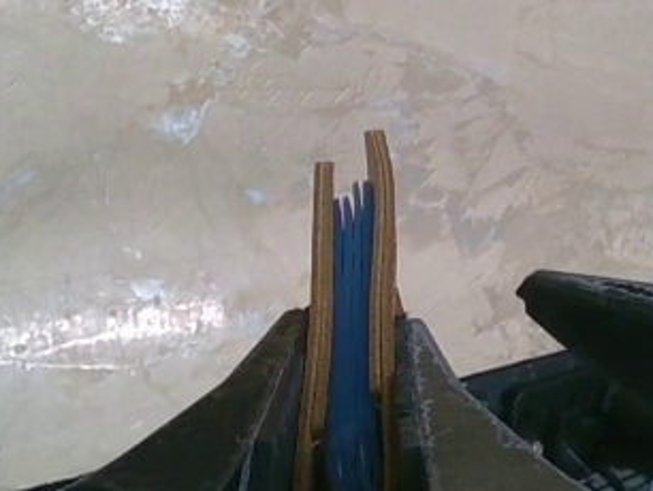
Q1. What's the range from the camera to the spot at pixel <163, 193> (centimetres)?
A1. Around 34.6 cm.

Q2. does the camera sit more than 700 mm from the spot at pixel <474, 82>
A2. No.

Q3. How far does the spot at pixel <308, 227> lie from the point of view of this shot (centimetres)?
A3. Around 38.7 cm.

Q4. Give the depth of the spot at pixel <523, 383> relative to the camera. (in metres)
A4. Around 0.479 m.

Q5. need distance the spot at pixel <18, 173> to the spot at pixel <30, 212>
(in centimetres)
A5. Around 1.5 cm.

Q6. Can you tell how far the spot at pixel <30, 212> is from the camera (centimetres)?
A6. Around 32.0 cm.

